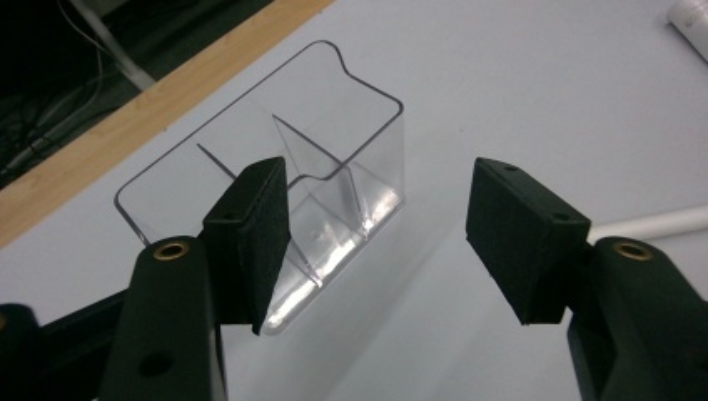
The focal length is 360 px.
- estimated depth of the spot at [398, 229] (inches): 9.6
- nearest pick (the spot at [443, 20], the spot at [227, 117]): spot at [227, 117]
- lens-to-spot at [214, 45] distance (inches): 16.4
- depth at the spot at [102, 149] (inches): 14.0
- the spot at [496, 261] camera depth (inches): 3.7
